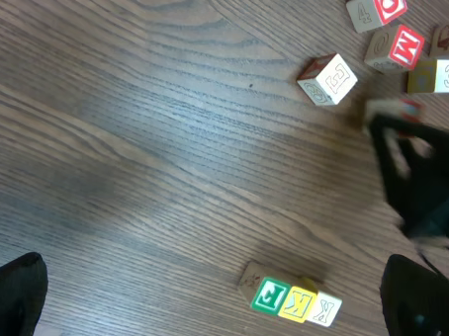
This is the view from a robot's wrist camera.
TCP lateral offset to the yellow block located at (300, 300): right by 8 centimeters
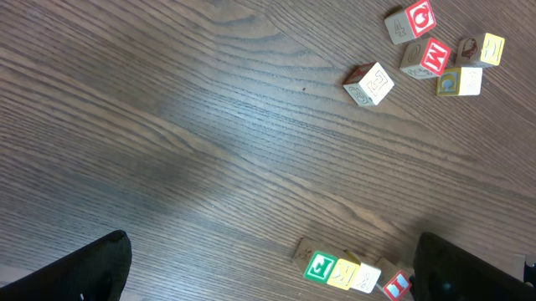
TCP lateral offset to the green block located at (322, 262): right by 5 centimeters
